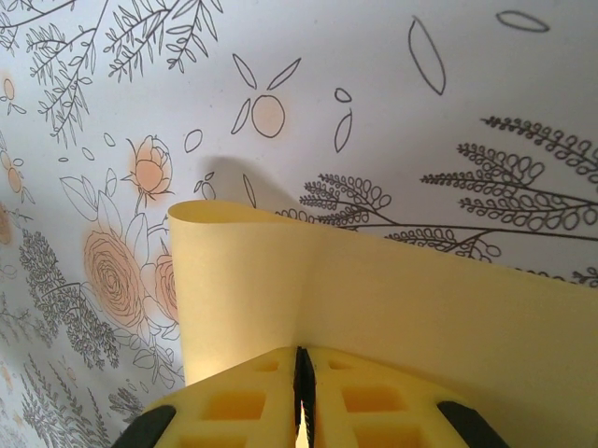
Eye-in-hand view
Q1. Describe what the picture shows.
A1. A yellow gripper is positioned over a yellow sheet with a curled edge, lying on a pale surface printed with flowers and leaves.

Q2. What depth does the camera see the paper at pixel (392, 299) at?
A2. 7.4 centimeters

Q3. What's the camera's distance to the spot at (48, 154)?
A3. 14.2 centimeters

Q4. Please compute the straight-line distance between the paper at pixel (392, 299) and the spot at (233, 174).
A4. 4.8 centimeters

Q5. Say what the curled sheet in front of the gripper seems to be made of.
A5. Paper, it seems.

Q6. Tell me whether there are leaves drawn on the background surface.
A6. Yes, there are.

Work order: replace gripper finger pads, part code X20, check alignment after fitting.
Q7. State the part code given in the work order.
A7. The part code is X20.

